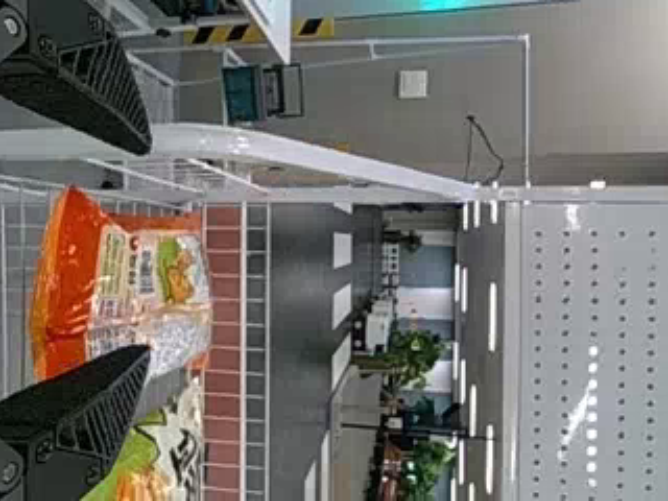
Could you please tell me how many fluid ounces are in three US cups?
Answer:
There are 24 US fluid ounces in three US cups.
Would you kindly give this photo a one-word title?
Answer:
Snacks
Has the point at column 420, row 105 got more than 500 cm of space between it and the camera?
Answer:
no
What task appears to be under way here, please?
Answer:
Picking up a snack bag
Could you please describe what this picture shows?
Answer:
A sideways view shows black gripper fingers around an orange snack bag beside another colourful package in a white wire rack, with a grey pegboard panel and a large indoor space with green plants behind.
Check whether the distance from the camera to the orange bag at column 124, row 287 is below 22 cm.
Answer:
no
